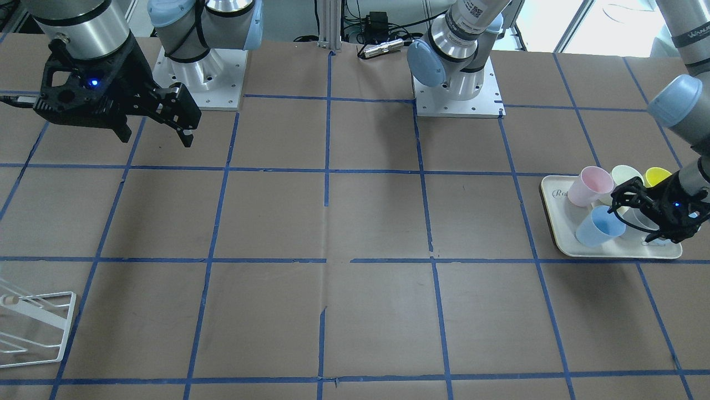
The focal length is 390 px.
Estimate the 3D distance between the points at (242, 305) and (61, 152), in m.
0.621
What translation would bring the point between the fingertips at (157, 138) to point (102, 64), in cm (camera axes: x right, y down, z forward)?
1.9, -5.3, -15.2
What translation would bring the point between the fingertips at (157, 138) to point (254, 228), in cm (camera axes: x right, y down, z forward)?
5.7, 15.1, 32.2
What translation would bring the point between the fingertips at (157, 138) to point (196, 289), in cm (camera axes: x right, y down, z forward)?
-4.4, 27.3, 24.1
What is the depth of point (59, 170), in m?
0.940
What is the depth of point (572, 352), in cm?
77.6
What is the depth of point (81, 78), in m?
0.395
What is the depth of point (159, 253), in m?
0.843
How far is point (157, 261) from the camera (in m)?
0.833
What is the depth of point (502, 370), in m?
0.756
